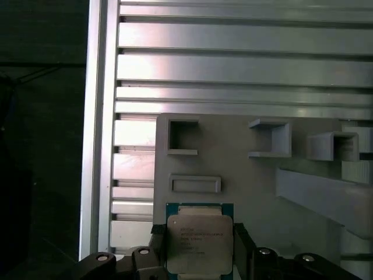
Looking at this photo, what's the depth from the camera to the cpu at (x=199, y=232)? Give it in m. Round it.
0.15
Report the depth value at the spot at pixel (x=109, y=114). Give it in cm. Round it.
28
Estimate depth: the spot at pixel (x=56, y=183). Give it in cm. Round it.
112
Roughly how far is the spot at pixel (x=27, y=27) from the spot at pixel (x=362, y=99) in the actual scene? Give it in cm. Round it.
145
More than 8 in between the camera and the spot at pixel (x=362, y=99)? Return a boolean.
true
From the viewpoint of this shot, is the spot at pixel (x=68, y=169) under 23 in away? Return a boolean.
false
